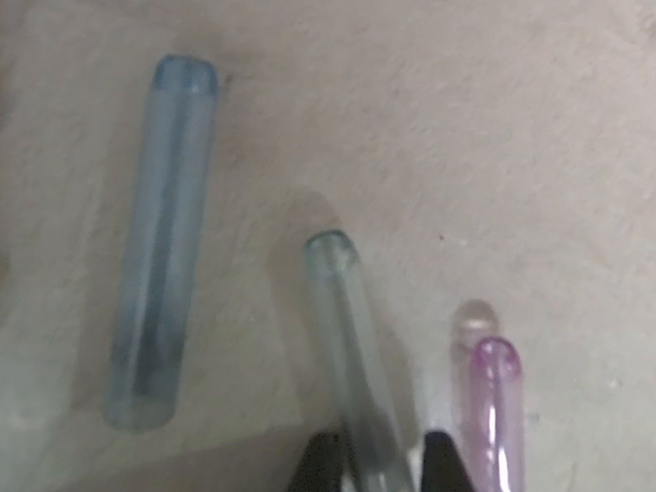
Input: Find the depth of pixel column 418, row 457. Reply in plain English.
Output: The z-distance from the camera to pixel column 418, row 457 is 10.1 centimetres.
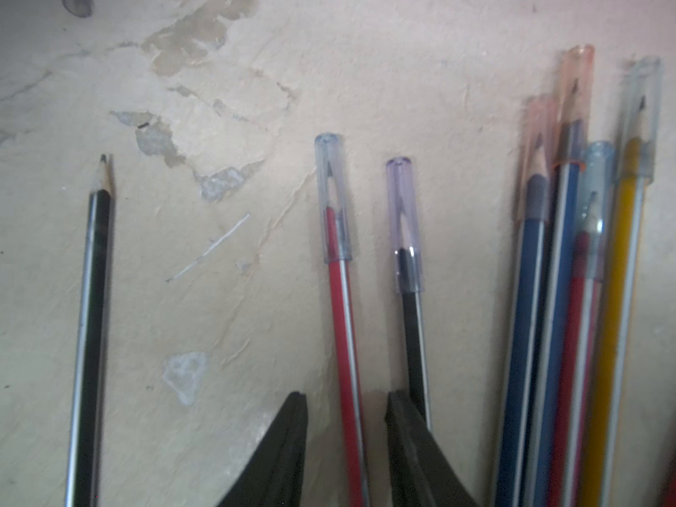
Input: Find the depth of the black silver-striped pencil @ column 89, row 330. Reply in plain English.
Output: The z-distance from the camera to the black silver-striped pencil @ column 89, row 330 is 11.4 centimetres.
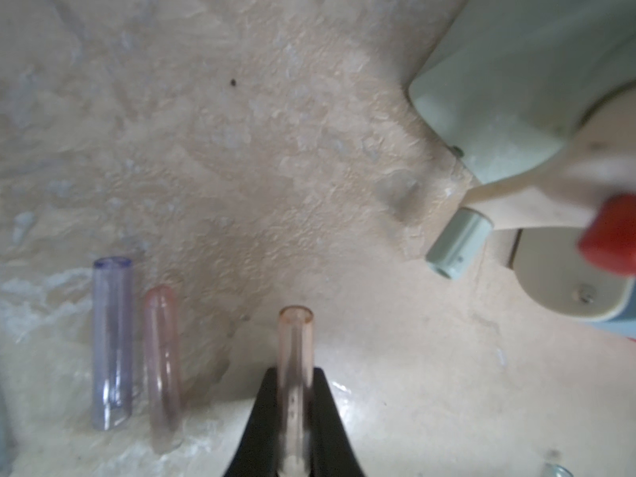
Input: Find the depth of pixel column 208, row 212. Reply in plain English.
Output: The z-distance from the camera to pixel column 208, row 212 is 8.2 centimetres.
